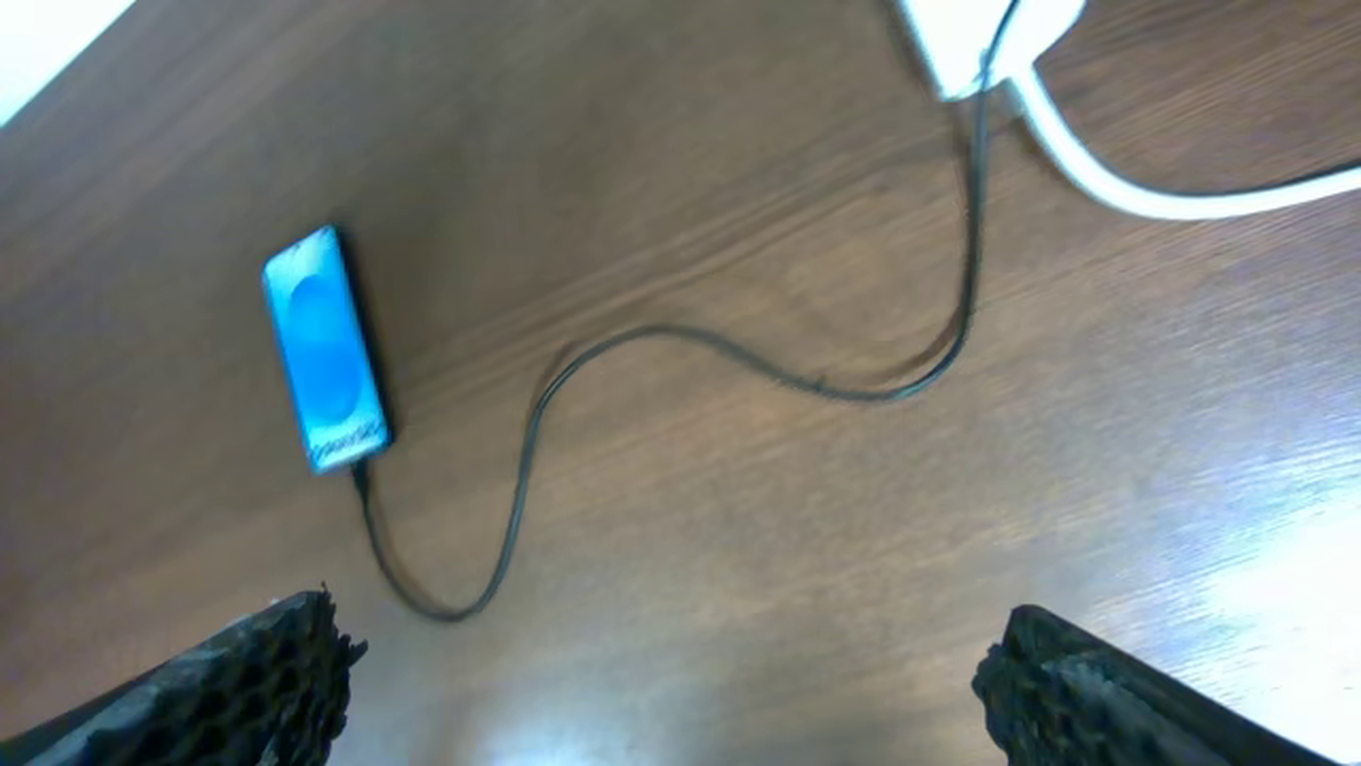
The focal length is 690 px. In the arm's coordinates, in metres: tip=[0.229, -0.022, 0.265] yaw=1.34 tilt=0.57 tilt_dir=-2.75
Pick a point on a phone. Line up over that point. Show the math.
Phone: pixel (337, 403)
Where the gripper would land: (865, 461)
Offset right in the picture ≈ -0.344 m
Offset up in the picture ≈ 0.027 m
Picture right, in the arm's axes = (cos(yaw), sin(yaw)) = (cos(1.34), sin(1.34)) = (0.229, 0.973)
Picture up, in the arm's axes = (-sin(yaw), cos(yaw)) = (-0.973, 0.229)
Move = offset right × picture right + offset up × picture up = -0.344 × (0.229, 0.973) + 0.027 × (-0.973, 0.229) = (-0.105, -0.329) m
New position = tip + move = (0.229, -0.022) + (-0.105, -0.329) = (0.124, -0.351) m
Distance to move = √((-0.105)² + (-0.329)²) = 0.345 m
Lined up before moving (within 0.02 m)? 0.345 ≥ 0.02, so no
